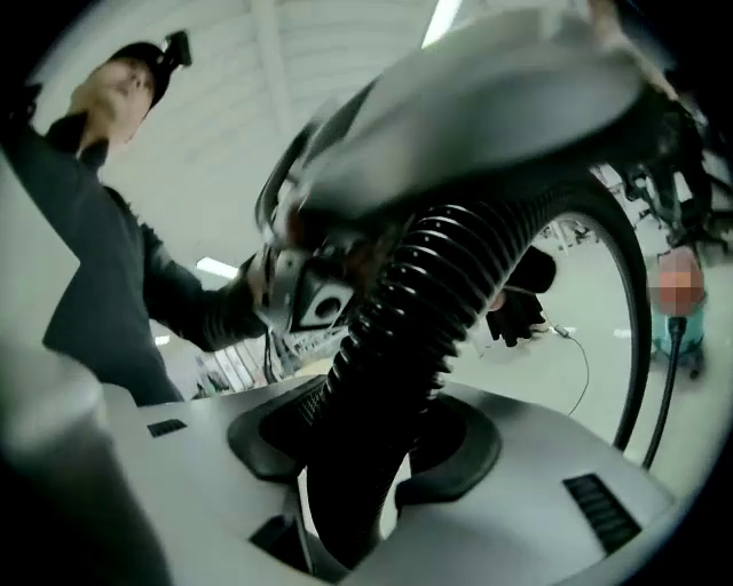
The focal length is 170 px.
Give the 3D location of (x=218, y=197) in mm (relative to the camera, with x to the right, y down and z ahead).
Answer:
(-1804, -1170, 1627)

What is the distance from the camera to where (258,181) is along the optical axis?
1.833 meters

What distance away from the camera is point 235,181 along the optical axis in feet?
5.281

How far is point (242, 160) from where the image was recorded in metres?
1.430

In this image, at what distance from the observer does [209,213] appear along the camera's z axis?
1.712 metres

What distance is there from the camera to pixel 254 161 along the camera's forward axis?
1.548 meters

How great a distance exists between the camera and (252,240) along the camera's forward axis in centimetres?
279.1

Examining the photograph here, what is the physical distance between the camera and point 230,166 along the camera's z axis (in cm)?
140.0

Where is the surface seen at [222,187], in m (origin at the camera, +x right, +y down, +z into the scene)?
(-1.681, -1.249, 1.551)

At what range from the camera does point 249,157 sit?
1.449 metres

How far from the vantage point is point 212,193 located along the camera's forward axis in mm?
1526

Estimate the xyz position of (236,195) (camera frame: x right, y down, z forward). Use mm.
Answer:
(-1646, -1252, 1789)
